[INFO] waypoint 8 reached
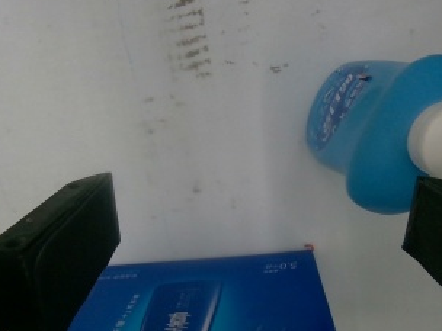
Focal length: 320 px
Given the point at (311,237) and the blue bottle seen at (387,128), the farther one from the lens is the point at (311,237).
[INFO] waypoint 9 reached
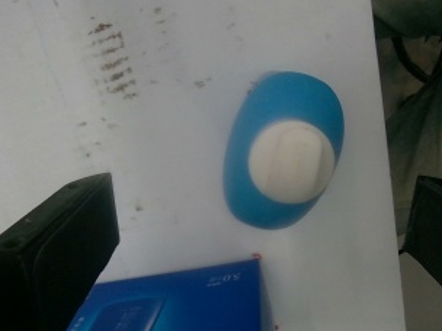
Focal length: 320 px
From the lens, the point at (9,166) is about 34.0 centimeters away.
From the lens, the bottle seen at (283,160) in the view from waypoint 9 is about 11.2 centimeters away.
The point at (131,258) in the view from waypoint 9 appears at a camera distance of 35.4 centimeters.
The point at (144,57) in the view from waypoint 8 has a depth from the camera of 30.4 centimeters.
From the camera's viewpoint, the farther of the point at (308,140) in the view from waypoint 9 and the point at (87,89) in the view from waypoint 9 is the point at (87,89) in the view from waypoint 9.
